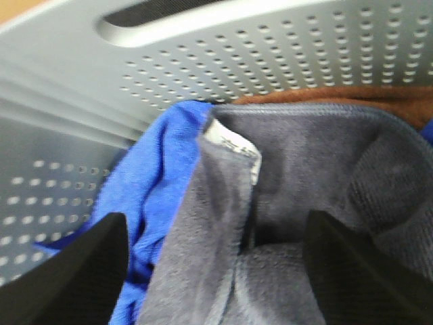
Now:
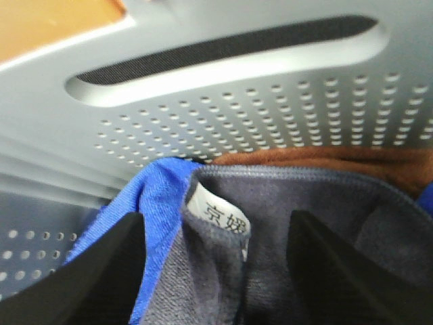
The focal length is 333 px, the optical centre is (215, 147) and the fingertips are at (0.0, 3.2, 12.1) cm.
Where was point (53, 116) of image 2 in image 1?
[84, 56]
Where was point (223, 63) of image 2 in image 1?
[237, 1]
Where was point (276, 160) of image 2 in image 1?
[289, 101]
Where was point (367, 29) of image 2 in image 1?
out of view
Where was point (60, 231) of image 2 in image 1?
[94, 167]
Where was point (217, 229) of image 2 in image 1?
[230, 152]
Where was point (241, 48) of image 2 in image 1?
out of view
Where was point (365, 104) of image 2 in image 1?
[372, 39]
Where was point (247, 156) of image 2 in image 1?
[262, 98]
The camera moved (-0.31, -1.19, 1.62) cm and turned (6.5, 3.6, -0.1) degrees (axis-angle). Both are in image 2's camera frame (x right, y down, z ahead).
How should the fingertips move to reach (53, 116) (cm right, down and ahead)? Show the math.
In image 1: (84, 56)
Lens distortion: small, but the point shifts too little to triangulate reliably
Depth ≈ 14.7 cm
Right of the camera = (x - centre x) · depth / focal length = (53 - 215) · 14.7 / 333 = -7.2 cm
Down from the camera = (y - centre y) · depth / focal length = (116 - 147) · 14.7 / 333 = -1.4 cm
From the fingertips = (right, down, depth) - fingertips = (-7.2, -1.4, 14.7) - (0.0, 3.2, 12.1) = (-7.2, -4.6, 2.6) cm
Between the fingers? no
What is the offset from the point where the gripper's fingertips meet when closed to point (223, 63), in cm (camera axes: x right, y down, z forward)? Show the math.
In image 1: (237, 1)
Lens distortion: small
With the camera's turn undone = (237, 1) rotated by (-6.5, -3.6, 0.1) degrees = (216, 44)
Parallax in y = 44 - 63 = -19 px
Pixels from centre = 44 - 147 = -103 px
Depth = (focal length · move down - pixels from centre · move ahead) / parallax = (333 · (-1.19) - (-103) · 1.62) / (-19) = (-396.27 - (-166.86)) / (-19) = -229.41 / (-19) = 12.1 cm
Right of the camera = (x - centre x) · depth / focal length = (223 - 215) · 12.1 / 333 = 0.3 cm
Down from the camera = (y - centre y) · depth / focal length = (63 - 147) · 12.1 / 333 = -3.1 cm
From the fingertips = (right, down, depth) - fingertips = (0.3, -3.1, 12.1) - (0.0, 3.2, 12.1) = (0.3, -6.3, 0.0) cm
Between the fingers? no
